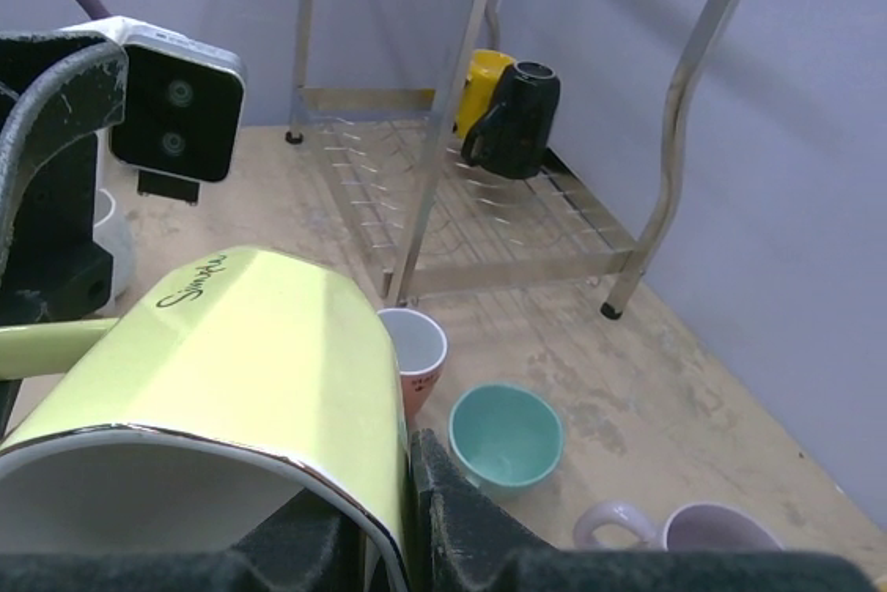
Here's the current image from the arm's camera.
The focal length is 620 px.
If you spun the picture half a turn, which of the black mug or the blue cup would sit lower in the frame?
The black mug.
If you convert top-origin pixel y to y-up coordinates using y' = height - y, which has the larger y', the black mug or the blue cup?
The black mug.
